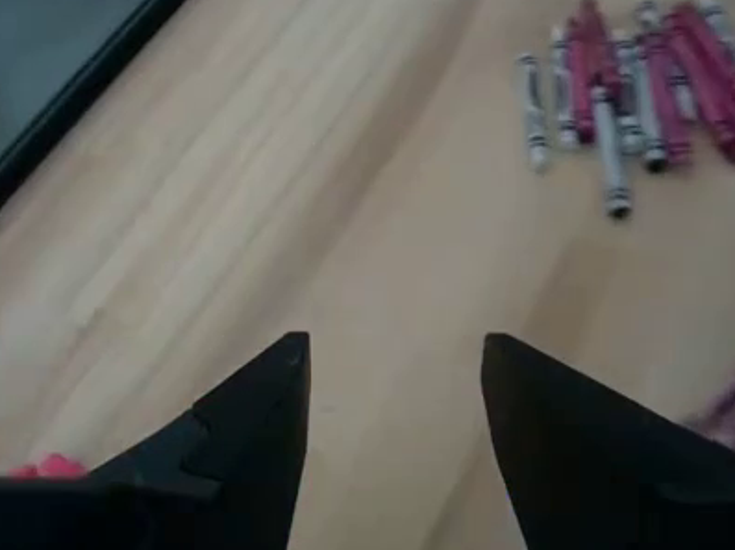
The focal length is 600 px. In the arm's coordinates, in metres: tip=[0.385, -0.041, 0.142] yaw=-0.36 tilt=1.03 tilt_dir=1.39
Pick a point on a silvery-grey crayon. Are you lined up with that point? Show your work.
Silvery-grey crayon: pixel (524, 62)
Going straight down, the gripper lands at: (491, 540)
Gap right in the picture ≈ 0.057 m
Gap up in the picture ≈ 0.243 m
Picture right, in the arm's axes = (cos(yaw), sin(yaw)) = (cos(-0.36), sin(-0.36)) = (0.936, -0.352)
Picture up, in the arm's axes = (-sin(yaw), cos(yaw)) = (0.352, 0.936)
Move = gap right * picture right + gap up * picture up = 0.057 * (0.936, -0.352) + 0.243 * (0.352, 0.936) = (0.139, 0.207) m
New position = tip + move = (0.385, -0.041) + (0.139, 0.207) = (0.524, 0.166) m
Length of the move = sqrt(0.139^2 + 0.207^2) = 0.249 m
Lined up (within 0.02 m)? 0.249 >= 0.02, so no
